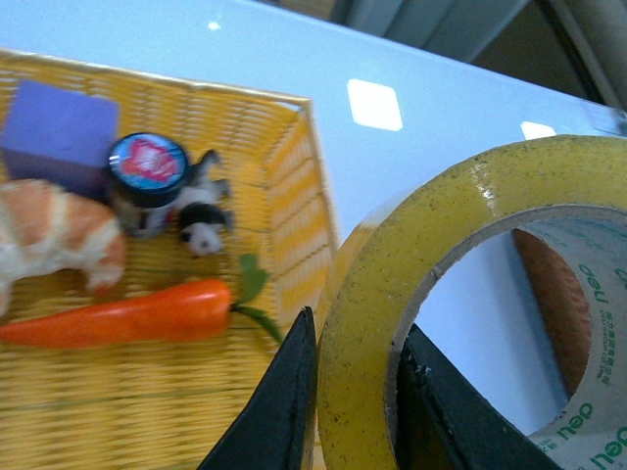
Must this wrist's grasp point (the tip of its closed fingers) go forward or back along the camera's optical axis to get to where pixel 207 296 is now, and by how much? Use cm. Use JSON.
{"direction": "forward", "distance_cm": 16.2}

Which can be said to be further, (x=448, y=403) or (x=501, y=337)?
(x=501, y=337)

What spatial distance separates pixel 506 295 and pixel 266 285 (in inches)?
11.07

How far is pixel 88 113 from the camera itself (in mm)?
259

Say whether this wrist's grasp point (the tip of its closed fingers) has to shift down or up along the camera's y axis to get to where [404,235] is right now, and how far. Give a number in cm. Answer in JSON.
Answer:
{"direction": "up", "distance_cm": 2.2}

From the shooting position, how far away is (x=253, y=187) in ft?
1.173

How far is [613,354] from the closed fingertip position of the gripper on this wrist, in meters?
0.093

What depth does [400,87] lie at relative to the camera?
1.738 feet

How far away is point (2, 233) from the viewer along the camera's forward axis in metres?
0.224

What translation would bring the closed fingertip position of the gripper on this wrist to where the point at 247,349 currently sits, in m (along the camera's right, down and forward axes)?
(-0.059, 0.061, 0.194)

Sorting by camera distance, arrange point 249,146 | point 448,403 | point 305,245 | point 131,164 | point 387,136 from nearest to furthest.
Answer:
point 448,403, point 131,164, point 305,245, point 249,146, point 387,136

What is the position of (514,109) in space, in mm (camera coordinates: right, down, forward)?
(326, -211, 624)

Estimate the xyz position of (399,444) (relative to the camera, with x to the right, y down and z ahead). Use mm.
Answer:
(19, 45, 85)

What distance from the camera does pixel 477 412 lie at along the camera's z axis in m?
0.065

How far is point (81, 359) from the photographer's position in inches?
9.93

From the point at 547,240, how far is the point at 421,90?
479mm

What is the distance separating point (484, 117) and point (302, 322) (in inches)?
23.18

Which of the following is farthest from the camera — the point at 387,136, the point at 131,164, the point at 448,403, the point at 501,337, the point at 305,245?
the point at 387,136

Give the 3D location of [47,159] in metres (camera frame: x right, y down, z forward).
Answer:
(-0.163, -0.050, 0.238)

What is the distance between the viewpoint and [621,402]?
0.120m

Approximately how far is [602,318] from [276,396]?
11.8 centimetres

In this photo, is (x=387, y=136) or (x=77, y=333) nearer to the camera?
(x=77, y=333)

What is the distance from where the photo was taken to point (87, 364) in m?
0.253

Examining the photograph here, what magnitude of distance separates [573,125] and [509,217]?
2.466 feet

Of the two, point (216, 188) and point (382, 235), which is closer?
point (382, 235)

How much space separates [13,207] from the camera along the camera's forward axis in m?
0.229
